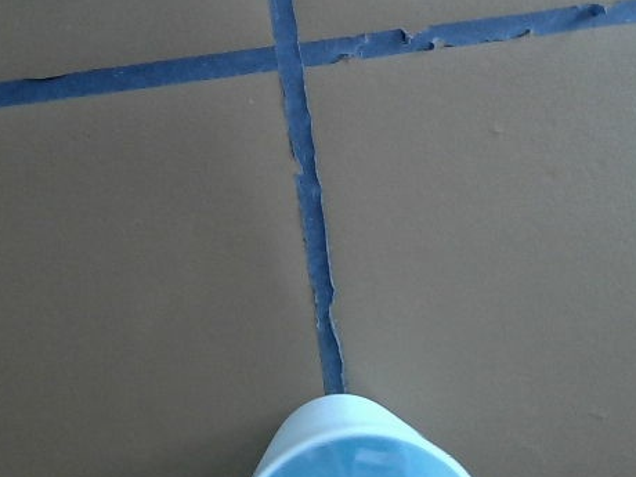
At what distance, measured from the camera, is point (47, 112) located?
252mm

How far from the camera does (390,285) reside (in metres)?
0.259

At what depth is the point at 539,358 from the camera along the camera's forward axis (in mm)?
262

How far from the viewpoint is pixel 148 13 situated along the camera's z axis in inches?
10.00

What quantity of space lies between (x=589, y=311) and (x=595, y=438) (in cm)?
5.3

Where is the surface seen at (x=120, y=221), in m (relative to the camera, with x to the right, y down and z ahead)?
(-0.078, -0.007, 0.254)

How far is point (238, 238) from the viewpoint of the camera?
0.841 ft

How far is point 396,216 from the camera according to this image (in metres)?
0.259

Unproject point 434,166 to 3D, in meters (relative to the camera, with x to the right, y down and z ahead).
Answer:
(0.047, -0.029, 0.260)

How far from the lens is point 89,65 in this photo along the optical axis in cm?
25.3

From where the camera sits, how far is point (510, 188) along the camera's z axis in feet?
0.858

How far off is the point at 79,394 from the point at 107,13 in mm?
151

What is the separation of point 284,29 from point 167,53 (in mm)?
47

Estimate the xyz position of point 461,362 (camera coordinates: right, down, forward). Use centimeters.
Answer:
(5.9, 5.1, 26.1)

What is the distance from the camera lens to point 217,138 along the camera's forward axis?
256 mm

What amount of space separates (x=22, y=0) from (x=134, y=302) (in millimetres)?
126

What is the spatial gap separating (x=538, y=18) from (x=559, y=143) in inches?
2.02

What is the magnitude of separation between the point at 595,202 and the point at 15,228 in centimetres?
23.4
